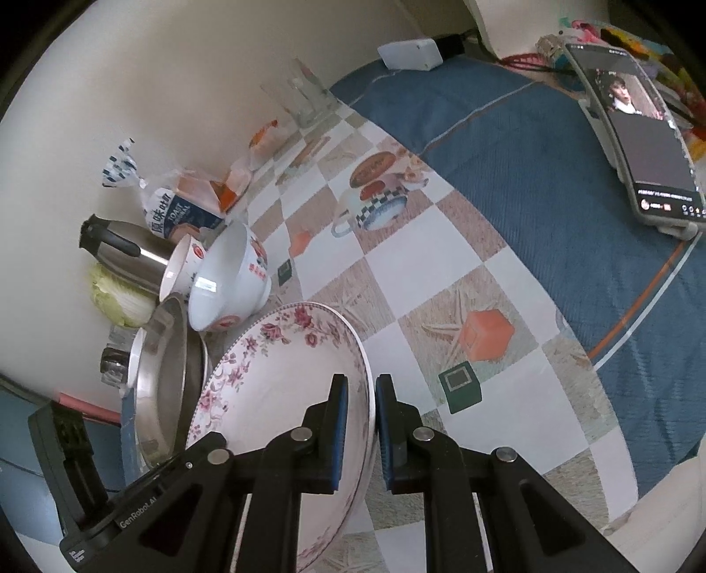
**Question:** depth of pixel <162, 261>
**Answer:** about 46.9 cm

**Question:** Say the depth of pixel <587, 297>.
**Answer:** about 10.8 cm

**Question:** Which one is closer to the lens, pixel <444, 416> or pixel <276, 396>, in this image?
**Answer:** pixel <444, 416>

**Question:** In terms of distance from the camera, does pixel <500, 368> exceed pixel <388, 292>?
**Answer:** no

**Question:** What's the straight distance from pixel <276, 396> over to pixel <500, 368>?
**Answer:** about 14.8 cm

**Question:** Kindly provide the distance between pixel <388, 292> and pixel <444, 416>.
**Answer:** about 8.9 cm

